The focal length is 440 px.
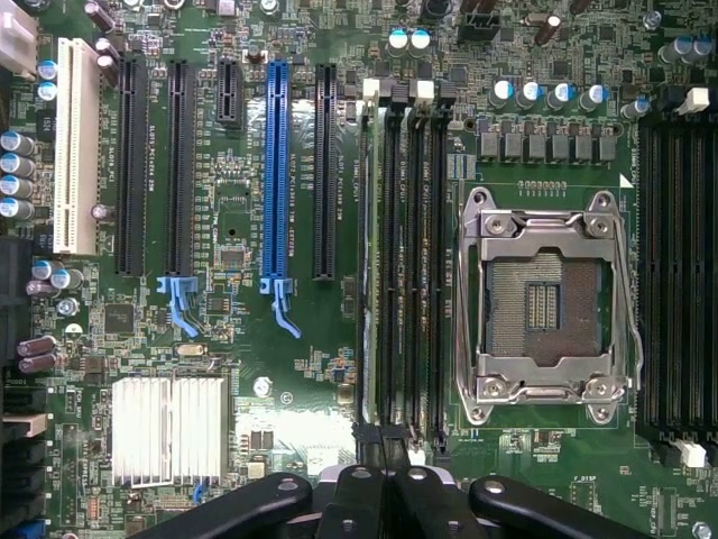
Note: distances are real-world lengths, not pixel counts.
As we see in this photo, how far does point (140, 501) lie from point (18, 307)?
96 mm

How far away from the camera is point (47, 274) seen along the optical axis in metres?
0.18

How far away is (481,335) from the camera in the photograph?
191 millimetres

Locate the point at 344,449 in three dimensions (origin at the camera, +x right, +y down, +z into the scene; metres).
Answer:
(-0.006, 0.076, 0.191)

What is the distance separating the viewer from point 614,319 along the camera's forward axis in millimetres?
192

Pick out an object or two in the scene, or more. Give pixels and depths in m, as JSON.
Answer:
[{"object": "ram", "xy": [366, 281], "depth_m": 0.190}, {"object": "heatsink", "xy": [169, 429], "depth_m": 0.180}]

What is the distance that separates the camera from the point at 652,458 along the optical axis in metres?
0.20

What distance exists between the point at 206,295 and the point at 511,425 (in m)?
0.14

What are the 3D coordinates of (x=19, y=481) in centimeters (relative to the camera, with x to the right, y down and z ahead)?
(-13.8, 8.4, 17.8)

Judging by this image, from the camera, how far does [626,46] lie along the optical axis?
0.652ft

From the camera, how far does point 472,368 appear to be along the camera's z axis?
0.19 meters

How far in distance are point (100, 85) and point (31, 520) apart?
0.613 feet

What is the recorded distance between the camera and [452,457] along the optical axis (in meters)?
0.19

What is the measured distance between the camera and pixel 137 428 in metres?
0.18

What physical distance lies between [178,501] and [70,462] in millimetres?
49
